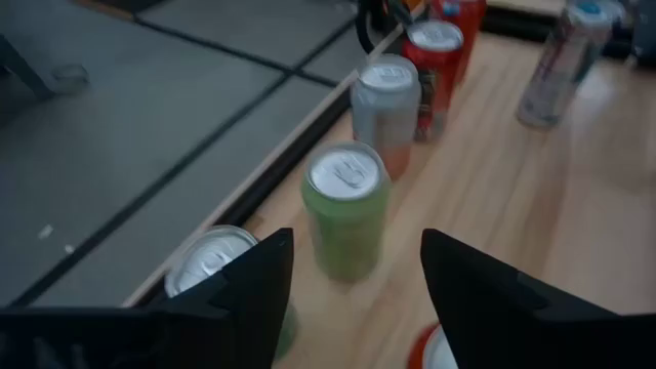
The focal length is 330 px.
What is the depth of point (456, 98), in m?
0.463
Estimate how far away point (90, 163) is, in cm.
163.5
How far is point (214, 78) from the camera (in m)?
2.037
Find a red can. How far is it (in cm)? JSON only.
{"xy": [434, 41], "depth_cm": 33.0}
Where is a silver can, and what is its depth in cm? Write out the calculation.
Position in the image: (579, 36)
Edge pixels: (546, 48), (587, 72)
Size in pixels = sqrt((587 - 546)**2 + (72 - 48)**2) = 48 px
Actual size ~ 5.1 cm
Depth = focal length * actual size / size in pixels = 330 * 5.1 / 48 = 35.1 cm
